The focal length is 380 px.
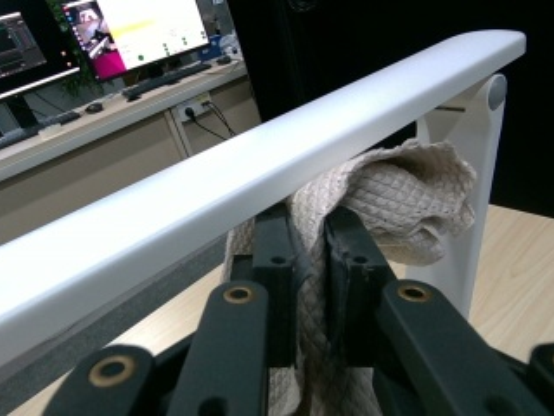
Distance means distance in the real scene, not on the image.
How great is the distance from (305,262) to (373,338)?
0.88 inches

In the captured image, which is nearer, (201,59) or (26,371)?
(26,371)

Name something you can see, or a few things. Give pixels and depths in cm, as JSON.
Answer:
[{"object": "cloth", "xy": [390, 200], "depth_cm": 11.6}]

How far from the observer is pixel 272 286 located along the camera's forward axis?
0.250 ft

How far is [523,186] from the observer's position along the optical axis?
3.921 ft

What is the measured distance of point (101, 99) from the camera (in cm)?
183.6

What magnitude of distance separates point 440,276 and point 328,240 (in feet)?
0.45

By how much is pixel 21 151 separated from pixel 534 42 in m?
1.62

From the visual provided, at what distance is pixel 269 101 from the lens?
1.58 meters

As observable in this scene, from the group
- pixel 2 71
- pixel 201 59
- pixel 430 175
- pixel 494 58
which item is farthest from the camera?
pixel 201 59

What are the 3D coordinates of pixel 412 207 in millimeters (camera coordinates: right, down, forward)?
(42, 0, 118)

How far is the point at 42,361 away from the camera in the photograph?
1435 millimetres

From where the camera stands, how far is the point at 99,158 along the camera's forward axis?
4.895ft

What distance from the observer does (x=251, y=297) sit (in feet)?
0.22

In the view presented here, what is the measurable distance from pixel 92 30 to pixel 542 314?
1945 millimetres

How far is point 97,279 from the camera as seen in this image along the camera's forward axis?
0.07m

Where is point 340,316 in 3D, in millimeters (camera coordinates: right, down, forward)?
(13, 23, 81)

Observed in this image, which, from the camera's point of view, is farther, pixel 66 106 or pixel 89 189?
pixel 66 106
